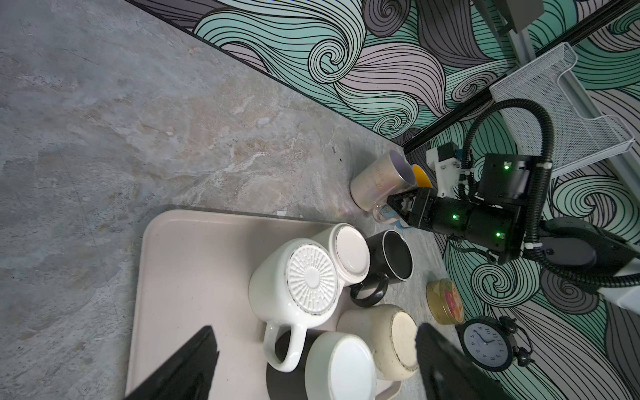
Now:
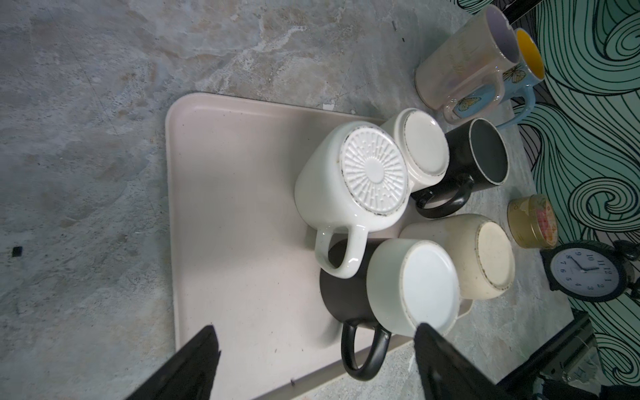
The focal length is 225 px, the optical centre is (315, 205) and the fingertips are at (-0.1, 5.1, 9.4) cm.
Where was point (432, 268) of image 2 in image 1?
[354, 358]
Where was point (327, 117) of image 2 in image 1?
[279, 222]
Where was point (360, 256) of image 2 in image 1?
[300, 350]
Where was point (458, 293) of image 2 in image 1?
[375, 379]
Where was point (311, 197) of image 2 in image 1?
[262, 298]
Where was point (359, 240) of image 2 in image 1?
[298, 337]
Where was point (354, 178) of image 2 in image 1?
[296, 286]
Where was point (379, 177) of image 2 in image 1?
[316, 283]
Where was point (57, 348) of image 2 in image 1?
out of view
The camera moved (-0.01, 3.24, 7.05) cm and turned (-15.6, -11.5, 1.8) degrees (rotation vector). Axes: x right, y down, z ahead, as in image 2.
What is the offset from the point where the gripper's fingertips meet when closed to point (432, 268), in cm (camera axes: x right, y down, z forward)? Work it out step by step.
Same point in image 1: (354, 358)
Lens distortion: small
With the camera's turn undone = (354, 358) rotated by (15.6, 11.5, -1.8) degrees = (398, 284)
Disparity in x = 398 - 432 = -34 px
Pixels from centre = 398 - 315 = 83 px
Depth = (focal length · move right - pixels from centre · move ahead) / disparity = (225 · (-0.01) - 83 · 7.05) / (-34) = (-2.25 - 585.15) / (-34) = -587.4 / (-34) = 17.3 cm
Right of the camera ≈ 9.0 cm
Down from the camera ≈ 4.5 cm
Offset = (right, down, depth) - fingertips = (9.0, 4.5, 17.3) - (-0.1, 5.1, 9.4) = (9.1, -0.6, 7.9) cm
Between the fingers? no
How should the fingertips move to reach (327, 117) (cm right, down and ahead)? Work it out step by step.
Same point in image 1: (279, 222)
Lens distortion: small, but non-square pixels can throw off triangulation
Depth ≈ 28.2 cm
Right of the camera ≈ 1.5 cm
Down from the camera ≈ -10.4 cm
Offset = (right, down, depth) - fingertips = (1.5, -10.4, 28.2) - (-0.1, 5.1, 9.4) = (1.6, -15.5, 18.8) cm
Between the fingers? no
